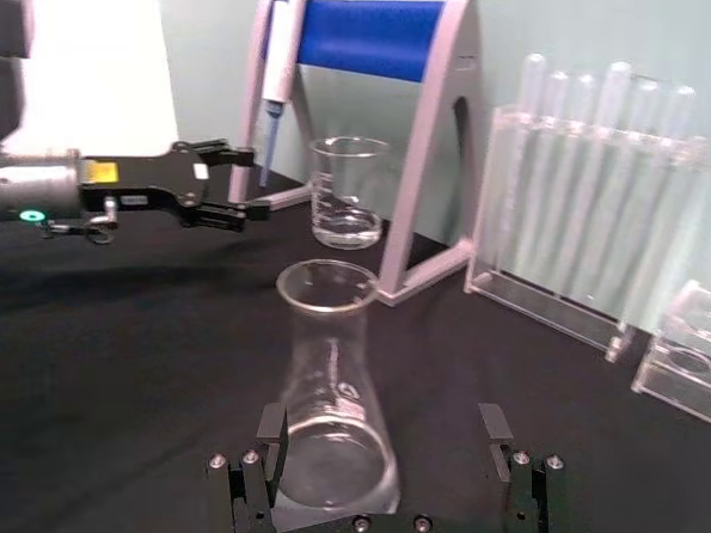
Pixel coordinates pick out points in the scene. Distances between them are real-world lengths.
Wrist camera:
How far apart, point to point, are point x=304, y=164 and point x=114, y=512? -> ~57.6cm
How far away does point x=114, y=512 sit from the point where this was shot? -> ~26.5cm
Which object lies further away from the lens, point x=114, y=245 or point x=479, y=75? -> point x=114, y=245
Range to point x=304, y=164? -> ~75.1cm
